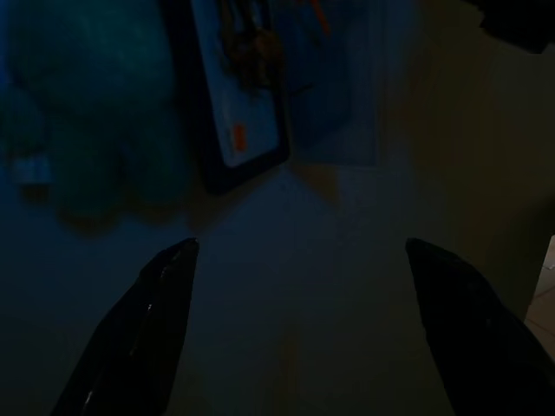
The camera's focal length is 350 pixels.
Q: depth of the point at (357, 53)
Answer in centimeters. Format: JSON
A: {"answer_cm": 17.4}
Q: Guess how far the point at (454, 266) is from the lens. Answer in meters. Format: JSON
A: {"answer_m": 0.085}
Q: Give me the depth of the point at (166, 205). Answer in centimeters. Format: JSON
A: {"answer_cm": 18.7}
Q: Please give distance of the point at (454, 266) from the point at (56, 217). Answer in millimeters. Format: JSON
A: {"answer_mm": 169}
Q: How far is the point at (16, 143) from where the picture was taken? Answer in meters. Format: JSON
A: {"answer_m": 0.142}
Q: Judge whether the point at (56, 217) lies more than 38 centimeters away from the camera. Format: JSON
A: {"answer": false}
